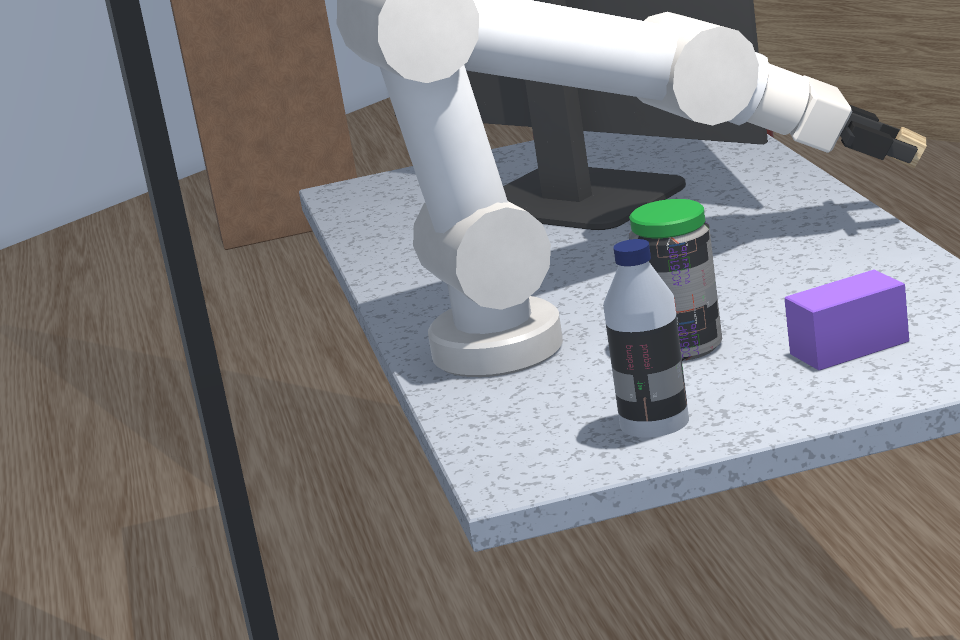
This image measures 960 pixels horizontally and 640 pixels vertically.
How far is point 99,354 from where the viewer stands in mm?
4285

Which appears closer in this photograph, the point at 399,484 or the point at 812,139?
the point at 812,139

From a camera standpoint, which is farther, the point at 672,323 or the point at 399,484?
the point at 399,484

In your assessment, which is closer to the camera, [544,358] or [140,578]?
[544,358]

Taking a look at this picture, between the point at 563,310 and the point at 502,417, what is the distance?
9.89 inches

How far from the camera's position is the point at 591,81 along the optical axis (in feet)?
6.06

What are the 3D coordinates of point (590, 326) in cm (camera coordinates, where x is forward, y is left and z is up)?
(190.2, -10.9, -0.6)

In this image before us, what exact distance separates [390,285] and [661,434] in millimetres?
541

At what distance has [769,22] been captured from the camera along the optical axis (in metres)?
5.03

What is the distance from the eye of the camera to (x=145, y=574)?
3258 mm

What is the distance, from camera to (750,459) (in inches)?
62.67

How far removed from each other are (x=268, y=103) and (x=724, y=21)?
9.236 ft

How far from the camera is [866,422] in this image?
1.61 metres

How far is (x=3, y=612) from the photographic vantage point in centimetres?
320.8

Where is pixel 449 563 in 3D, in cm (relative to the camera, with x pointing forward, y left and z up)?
(312.9, 5.0, -39.5)

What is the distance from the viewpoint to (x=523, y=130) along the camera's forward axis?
214.55 inches

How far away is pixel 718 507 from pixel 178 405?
4.182ft
